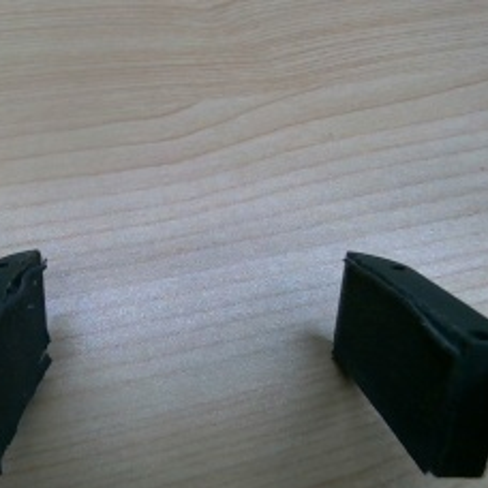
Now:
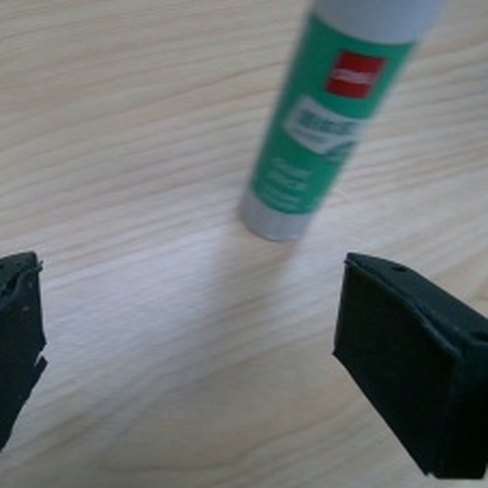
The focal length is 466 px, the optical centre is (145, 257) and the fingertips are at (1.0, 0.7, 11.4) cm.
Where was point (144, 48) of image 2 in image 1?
[409, 23]
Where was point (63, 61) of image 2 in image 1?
[309, 33]
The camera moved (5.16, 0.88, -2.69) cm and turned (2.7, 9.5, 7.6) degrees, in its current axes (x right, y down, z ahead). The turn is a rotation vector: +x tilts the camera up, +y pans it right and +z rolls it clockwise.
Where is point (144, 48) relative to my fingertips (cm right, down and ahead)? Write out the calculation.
Match in image 1: (409, 23)
Lens distortion: small
Without the rotation = (409, 23) rotated by (-2.7, -9.5, -7.6) degrees = (283, 40)
Shift in x = 283 - 144 = 139 px
Pixels from centre = 283 - 145 = 138 px
Depth = (focal length * move right - pixels from centre * move ahead) / shift = (466 * 5.16 - 138 * (-2.69)) / 139 = (2404.56 - (-371.22)) / 139 = 2775.78 / 139 = 20.0 cm
Right of the camera = (x - centre x) * depth / focal length = (144 - 145) * 20.0 / 466 = 0.0 cm
Down from the camera = (y - centre y) * depth / focal length = (48 - 257) * 20.0 / 466 = -9.0 cm
From the fingertips = (right, down, depth) - fingertips = (0.0, -9.0, 20.0) - (1.0, 0.7, 11.4) = (-1.0, -9.7, 8.6) cm
Between the fingers? no
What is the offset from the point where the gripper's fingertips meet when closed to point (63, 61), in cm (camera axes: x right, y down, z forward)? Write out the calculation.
Match in image 1: (309, 33)
Lens distortion: small
Without the rotation = (309, 33) rotated by (-2.7, -9.5, -7.6) degrees = (197, 54)
Shift in x = 197 - 63 = 134 px
Pixels from centre = 197 - 145 = 52 px
Depth = (focal length * move right - pixels from centre * move ahead) / shift = (466 * 5.16 - 52 * (-2.69)) / 134 = (2404.56 - (-139.88)) / 134 = 2544.44 / 134 = 19.0 cm
Right of the camera = (x - centre x) * depth / focal length = (63 - 145) * 19.0 / 466 = -3.3 cm
Down from the camera = (y - centre y) * depth / focal length = (61 - 257) * 19.0 / 466 = -8.0 cm
From the fingertips = (right, down, depth) - fingertips = (-3.3, -8.0, 19.0) - (1.0, 0.7, 11.4) = (-4.3, -8.7, 7.6) cm
Between the fingers? no
